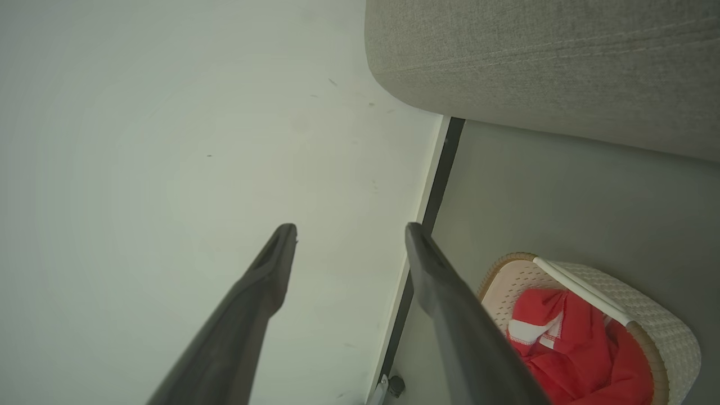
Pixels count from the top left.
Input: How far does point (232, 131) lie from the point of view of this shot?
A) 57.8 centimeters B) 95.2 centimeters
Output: A
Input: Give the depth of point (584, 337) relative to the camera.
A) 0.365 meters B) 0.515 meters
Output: A
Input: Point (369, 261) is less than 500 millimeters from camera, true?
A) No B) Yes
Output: A
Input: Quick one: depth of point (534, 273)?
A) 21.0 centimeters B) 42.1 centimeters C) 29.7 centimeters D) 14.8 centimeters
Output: B
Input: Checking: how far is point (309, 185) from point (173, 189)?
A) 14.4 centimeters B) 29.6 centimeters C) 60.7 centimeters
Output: B
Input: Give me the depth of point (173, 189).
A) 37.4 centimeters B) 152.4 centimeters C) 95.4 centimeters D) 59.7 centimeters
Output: D
